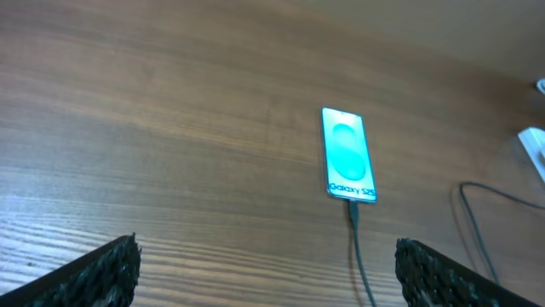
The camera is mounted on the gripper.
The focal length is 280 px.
Is the phone located at (351, 178) on the gripper's right or left side? Answer: right
Teleop check — nudging the hand 30 centimetres forward, would it still be short of the phone located at (351, 178)? Answer: no
